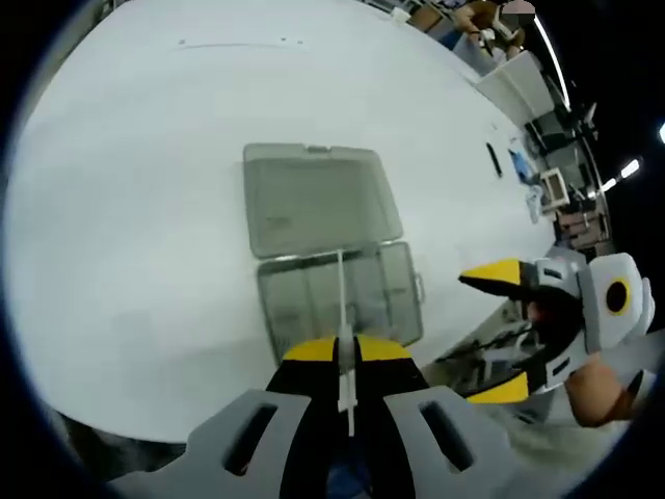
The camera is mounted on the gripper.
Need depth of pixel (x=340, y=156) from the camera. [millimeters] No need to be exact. 250 mm
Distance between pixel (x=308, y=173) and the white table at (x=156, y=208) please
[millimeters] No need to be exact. 174 mm
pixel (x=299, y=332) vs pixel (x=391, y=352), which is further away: pixel (x=299, y=332)
